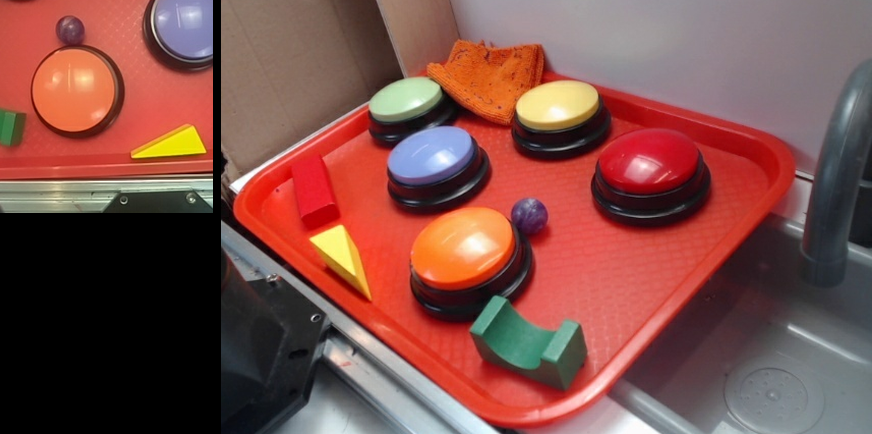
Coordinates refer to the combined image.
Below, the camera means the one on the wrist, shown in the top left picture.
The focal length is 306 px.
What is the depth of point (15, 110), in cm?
28.5
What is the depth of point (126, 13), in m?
0.29
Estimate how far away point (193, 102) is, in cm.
29.0
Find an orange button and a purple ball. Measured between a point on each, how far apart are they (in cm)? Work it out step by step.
Orange button: at (76, 90), depth ≈ 25.7 cm
Purple ball: at (68, 27), depth ≈ 26.7 cm
Offset across the image ≈ 5.7 cm
Depth offset = 26.7 - 25.7 = 1.0 cm
Distance = sqrt(offset across the image^2 + depth offset^2) = sqrt(5.7^2 + 1.0^2) = 5.8 cm
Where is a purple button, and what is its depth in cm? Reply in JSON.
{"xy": [193, 21], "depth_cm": 26.0}
